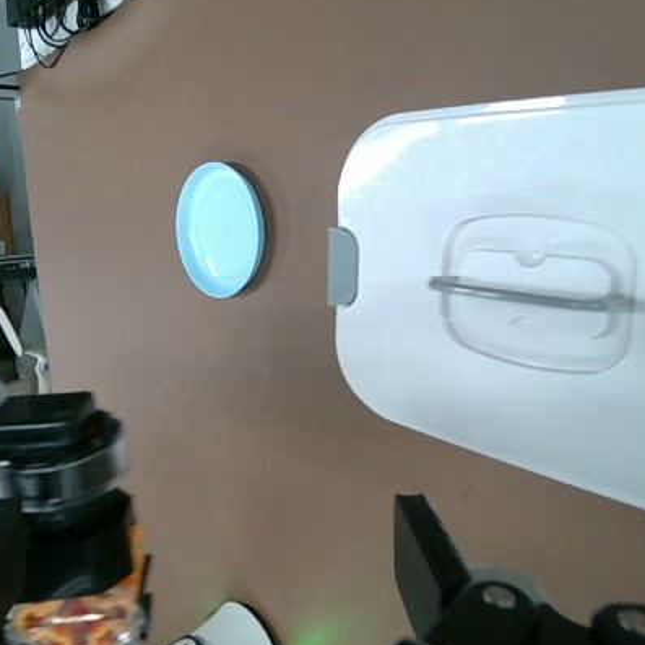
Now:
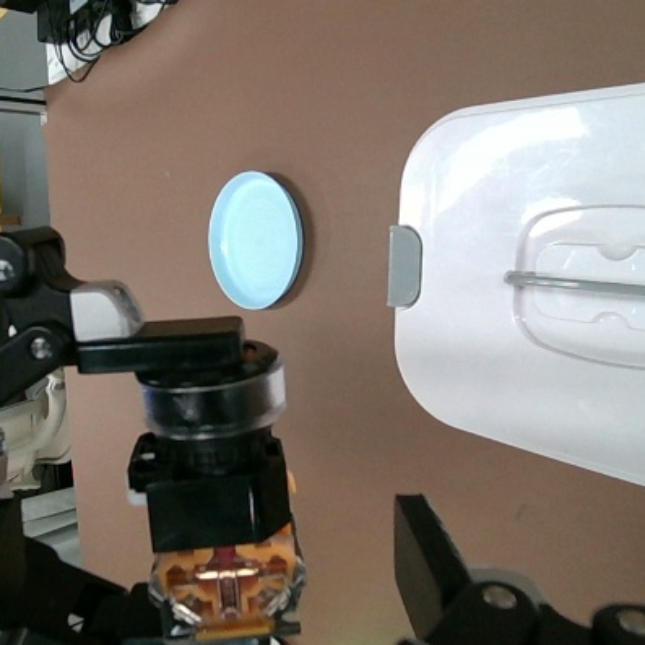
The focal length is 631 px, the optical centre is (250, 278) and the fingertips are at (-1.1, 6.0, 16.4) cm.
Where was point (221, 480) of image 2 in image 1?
[67, 543]
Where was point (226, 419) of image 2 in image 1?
[71, 492]
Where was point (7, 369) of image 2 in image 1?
out of view
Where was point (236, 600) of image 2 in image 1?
[86, 640]
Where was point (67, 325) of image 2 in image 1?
out of view
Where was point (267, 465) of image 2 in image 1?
[113, 525]
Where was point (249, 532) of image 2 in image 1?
[91, 585]
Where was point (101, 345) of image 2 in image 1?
out of view
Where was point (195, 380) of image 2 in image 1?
[43, 460]
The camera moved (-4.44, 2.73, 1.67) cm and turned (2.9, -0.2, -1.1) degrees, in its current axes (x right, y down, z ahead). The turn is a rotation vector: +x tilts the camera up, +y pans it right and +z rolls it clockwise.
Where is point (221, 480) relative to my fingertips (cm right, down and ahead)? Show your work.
Same point in image 1: (67, 543)
Lens distortion: small
Corrected for the turn = (67, 543) rotated by (-2.9, 0.2, 1.1) degrees = (60, 577)
Parallax in x = 60 - 221 = -161 px
Pixels from centre = 60 - 250 = -190 px
Depth = (focal length * move right - pixels from centre * move ahead) / parallax = (631 * (-4.44) - (-190) * 1.67) / (-161) = (-2801.64 - (-317.3)) / (-161) = -2484.34 / (-161) = 15.4 cm
Right of the camera = (x - centre x) * depth / focal length = (221 - 250) * 15.4 / 631 = -0.7 cm
Down from the camera = (y - centre y) * depth / focal length = (480 - 278) * 15.4 / 631 = 4.9 cm
From the fingertips = (right, down, depth) - fingertips = (-0.7, 4.9, 15.4) - (-1.1, 6.0, 16.4) = (0.4, -1.1, -1.0) cm
Would closing now pinch that exact spot? maybe
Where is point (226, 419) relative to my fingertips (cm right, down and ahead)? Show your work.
Same point in image 1: (71, 492)
Lens distortion: small
Corrected for the turn = (71, 492) rotated by (-2.9, 0.2, 1.1) degrees = (66, 524)
Parallax in x = 66 - 226 = -160 px
Pixels from centre = 66 - 250 = -184 px
Depth = (focal length * move right - pixels from centre * move ahead) / parallax = (631 * (-4.44) - (-184) * 1.67) / (-160) = (-2801.64 - (-307.28)) / (-160) = -2494.36 / (-160) = 15.6 cm
Right of the camera = (x - centre x) * depth / focal length = (226 - 250) * 15.6 / 631 = -0.6 cm
Down from the camera = (y - centre y) * depth / focal length = (419 - 278) * 15.6 / 631 = 3.5 cm
From the fingertips = (right, down, depth) - fingertips = (-0.6, 3.5, 15.6) - (-1.1, 6.0, 16.4) = (0.5, -2.5, -0.8) cm
Would closing now pinch that exact spot? no
